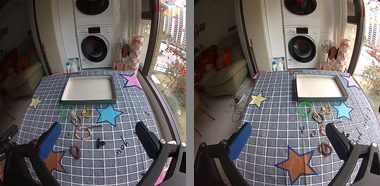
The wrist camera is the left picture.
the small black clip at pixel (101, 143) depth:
30.4 centimeters
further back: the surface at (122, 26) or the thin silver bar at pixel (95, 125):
The surface at (122, 26)
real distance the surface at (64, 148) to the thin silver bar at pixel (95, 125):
17.6 centimeters
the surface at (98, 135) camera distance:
33.3 centimeters
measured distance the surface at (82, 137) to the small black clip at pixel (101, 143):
8.2 centimeters
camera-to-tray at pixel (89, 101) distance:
43.5 centimeters
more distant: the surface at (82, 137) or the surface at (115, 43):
The surface at (115, 43)
